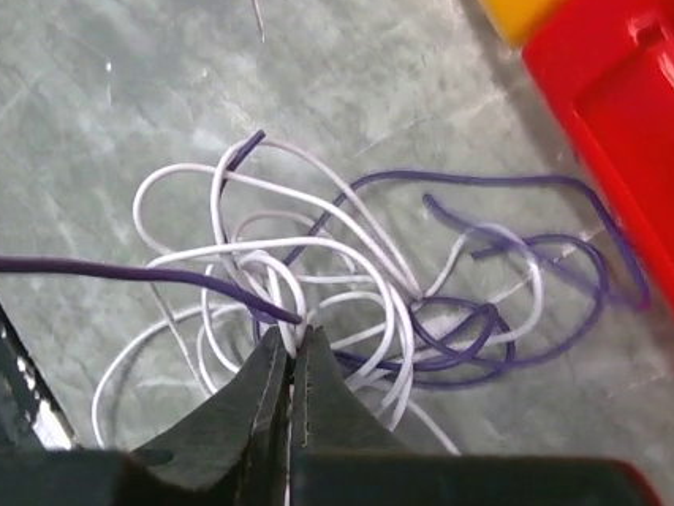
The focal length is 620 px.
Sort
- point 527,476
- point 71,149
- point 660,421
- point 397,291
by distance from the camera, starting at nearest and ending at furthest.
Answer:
1. point 527,476
2. point 660,421
3. point 397,291
4. point 71,149

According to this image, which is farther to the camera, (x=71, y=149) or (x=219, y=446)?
(x=71, y=149)

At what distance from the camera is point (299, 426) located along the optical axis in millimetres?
88

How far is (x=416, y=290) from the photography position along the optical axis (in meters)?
0.163

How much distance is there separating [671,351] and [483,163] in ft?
0.206

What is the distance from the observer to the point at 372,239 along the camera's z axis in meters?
0.166

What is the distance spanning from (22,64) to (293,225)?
109mm

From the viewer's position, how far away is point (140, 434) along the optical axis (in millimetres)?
189

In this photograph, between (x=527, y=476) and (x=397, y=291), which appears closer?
(x=527, y=476)

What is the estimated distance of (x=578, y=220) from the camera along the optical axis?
0.498 feet

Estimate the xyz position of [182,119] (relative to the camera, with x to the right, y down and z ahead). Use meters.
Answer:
(-0.046, -0.040, 0.184)

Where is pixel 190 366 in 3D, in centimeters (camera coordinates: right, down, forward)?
(-4.4, 3.4, 18.4)

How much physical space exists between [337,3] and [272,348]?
0.098m

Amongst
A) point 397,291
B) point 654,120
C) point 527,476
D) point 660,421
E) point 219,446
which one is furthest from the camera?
point 397,291

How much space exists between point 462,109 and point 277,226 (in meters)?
0.059

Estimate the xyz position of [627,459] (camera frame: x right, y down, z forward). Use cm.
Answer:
(7.0, 5.0, 14.9)

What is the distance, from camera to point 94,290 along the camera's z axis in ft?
0.636

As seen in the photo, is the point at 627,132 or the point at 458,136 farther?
the point at 458,136

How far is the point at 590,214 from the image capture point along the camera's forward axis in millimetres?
151

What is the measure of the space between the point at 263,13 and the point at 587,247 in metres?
0.108

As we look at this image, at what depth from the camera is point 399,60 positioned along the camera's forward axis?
16.4cm

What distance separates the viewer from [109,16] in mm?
191

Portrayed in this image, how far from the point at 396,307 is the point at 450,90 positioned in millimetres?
57
